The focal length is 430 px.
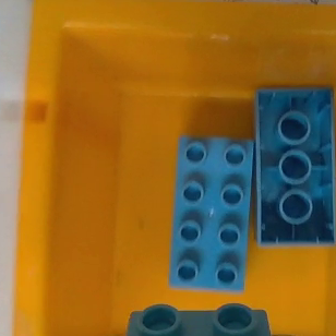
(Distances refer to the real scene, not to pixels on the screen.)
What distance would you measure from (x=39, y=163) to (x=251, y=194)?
0.298ft

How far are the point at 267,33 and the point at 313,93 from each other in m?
0.057

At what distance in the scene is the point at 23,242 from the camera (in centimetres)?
12.6

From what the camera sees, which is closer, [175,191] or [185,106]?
[175,191]

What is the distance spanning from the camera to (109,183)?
0.608ft

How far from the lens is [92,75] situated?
0.495ft

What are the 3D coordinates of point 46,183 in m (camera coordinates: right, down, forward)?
(-0.036, 0.005, 0.127)

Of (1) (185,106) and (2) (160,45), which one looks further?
(1) (185,106)

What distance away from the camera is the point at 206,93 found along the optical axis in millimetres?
194

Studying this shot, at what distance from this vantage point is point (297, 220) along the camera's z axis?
0.548ft

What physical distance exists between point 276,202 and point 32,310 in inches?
3.95

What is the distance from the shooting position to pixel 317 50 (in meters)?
0.130

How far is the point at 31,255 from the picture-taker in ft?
0.413

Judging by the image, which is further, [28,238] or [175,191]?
[175,191]

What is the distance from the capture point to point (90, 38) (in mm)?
133

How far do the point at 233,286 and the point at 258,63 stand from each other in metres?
0.089

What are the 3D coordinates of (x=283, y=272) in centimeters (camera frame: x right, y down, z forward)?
(5.2, 4.7, 18.9)
